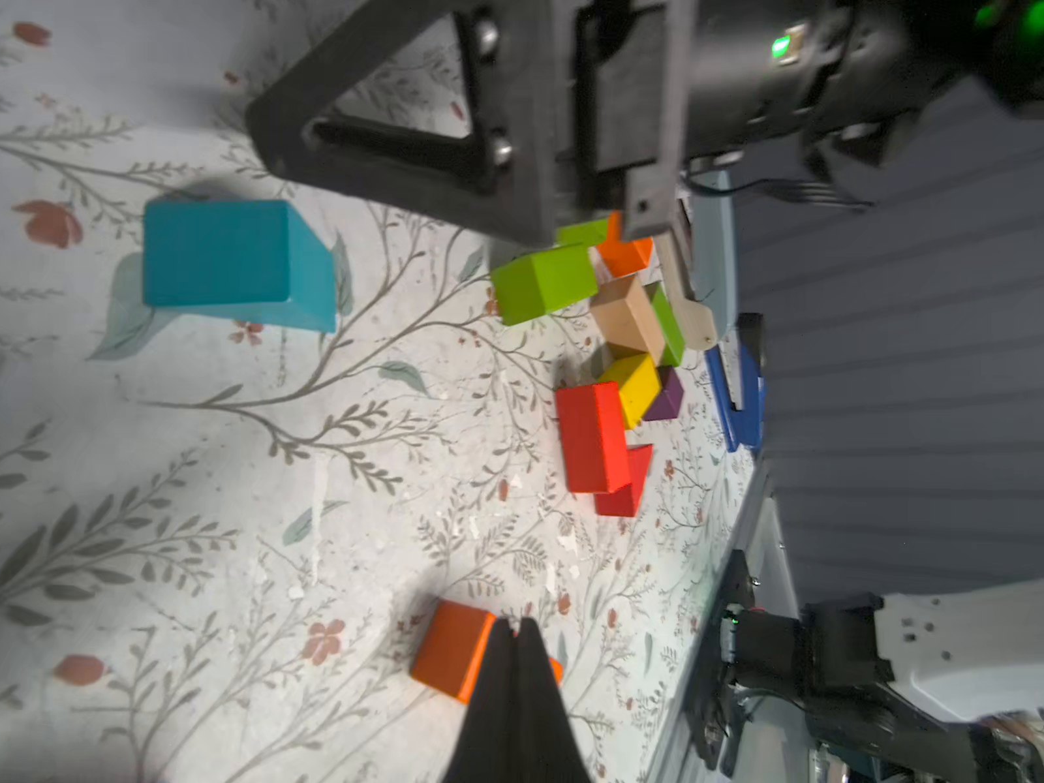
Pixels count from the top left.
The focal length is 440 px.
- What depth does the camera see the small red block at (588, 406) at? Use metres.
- 0.257 m.
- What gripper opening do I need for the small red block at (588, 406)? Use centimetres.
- 3.8 cm.
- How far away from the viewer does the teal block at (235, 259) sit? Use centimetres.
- 12.5 cm.
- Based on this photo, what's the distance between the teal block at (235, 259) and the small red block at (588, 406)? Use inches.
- 7.3 in.
